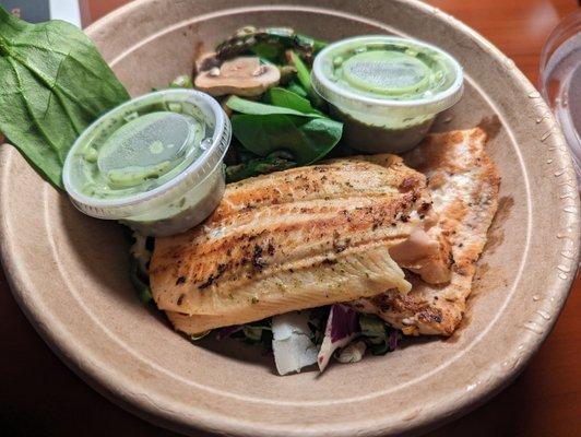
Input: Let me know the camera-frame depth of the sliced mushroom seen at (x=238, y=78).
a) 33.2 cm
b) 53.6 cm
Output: a)
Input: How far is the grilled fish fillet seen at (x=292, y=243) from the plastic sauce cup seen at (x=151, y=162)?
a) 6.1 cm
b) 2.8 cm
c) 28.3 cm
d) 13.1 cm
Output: a)
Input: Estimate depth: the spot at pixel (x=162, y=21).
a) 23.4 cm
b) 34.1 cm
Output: b)
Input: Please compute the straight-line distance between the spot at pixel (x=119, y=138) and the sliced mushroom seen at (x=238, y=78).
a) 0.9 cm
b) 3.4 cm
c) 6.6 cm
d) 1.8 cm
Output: c)
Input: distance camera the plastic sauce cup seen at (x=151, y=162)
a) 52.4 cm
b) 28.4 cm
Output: b)
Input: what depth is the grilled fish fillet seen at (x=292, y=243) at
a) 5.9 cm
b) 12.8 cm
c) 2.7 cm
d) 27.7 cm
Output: d)
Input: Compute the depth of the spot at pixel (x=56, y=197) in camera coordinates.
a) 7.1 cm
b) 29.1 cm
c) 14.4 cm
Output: b)
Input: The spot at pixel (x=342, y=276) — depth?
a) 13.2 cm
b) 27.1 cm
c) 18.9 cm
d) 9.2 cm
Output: b)
